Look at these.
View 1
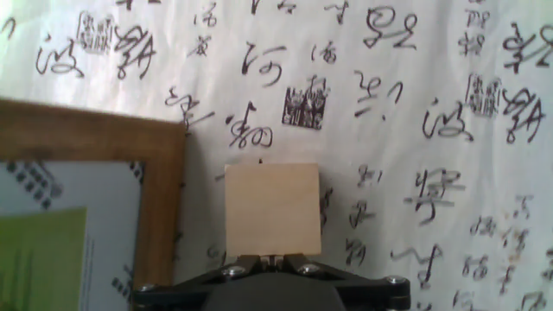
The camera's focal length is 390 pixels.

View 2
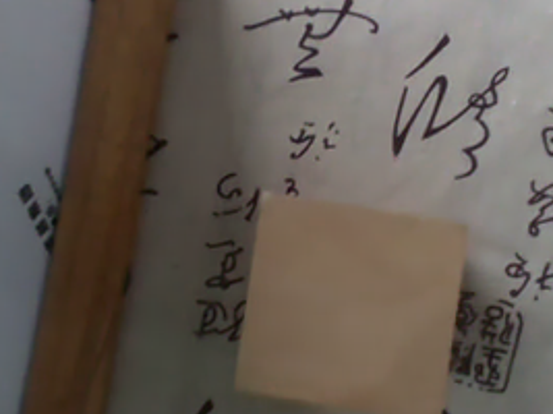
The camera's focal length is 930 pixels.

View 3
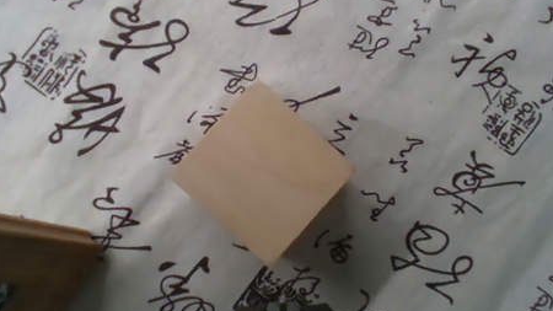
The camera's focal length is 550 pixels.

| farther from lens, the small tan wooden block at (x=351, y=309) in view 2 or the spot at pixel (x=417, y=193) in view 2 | spot at pixel (x=417, y=193) in view 2 |
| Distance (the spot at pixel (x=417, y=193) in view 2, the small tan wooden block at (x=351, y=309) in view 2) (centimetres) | 7.0 |
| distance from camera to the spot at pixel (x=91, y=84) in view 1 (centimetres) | 28.5 |
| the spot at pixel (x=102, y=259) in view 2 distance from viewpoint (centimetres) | 32.3 |
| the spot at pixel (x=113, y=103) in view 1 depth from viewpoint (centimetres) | 28.5 |
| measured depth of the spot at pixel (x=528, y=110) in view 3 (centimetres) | 31.0 |
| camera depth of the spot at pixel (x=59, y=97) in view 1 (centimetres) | 28.6 |
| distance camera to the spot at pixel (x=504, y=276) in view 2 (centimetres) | 33.1 |
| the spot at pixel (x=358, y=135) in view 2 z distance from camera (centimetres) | 33.7 |
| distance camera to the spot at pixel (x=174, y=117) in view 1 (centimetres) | 28.4 |
